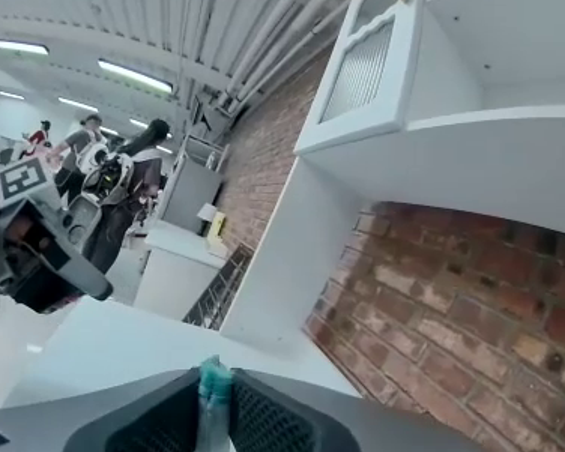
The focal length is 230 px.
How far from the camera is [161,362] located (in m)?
0.33

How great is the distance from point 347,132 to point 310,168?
0.20 metres

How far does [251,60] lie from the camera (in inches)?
83.77

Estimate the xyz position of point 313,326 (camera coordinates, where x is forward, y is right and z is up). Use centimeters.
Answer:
(71.6, 11.3, -32.7)

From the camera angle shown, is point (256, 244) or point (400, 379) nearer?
point (400, 379)

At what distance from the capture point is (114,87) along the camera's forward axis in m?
3.30

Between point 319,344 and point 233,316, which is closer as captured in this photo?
point 233,316

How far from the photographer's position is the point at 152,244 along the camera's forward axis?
4.054 feet

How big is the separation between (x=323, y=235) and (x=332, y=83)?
0.39m

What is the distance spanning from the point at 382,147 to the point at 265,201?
1.14 m

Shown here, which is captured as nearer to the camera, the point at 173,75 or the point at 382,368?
the point at 382,368

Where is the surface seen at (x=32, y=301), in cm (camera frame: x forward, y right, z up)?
(14.4, -27.4, -7.6)

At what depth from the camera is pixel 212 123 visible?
387.3cm

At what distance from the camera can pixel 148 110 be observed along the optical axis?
366.9 centimetres

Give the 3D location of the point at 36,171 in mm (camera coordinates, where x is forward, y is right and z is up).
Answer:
(151, -251, 72)

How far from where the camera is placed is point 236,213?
1917 millimetres

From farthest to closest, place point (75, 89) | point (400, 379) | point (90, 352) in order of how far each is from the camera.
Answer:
1. point (75, 89)
2. point (400, 379)
3. point (90, 352)

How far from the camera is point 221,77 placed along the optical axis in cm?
301.0

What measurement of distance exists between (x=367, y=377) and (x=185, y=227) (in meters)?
2.50

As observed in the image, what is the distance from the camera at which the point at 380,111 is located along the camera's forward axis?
340mm

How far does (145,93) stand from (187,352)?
4.87 m

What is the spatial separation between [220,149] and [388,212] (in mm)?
2960

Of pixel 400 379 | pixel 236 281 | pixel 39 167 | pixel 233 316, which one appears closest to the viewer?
pixel 39 167
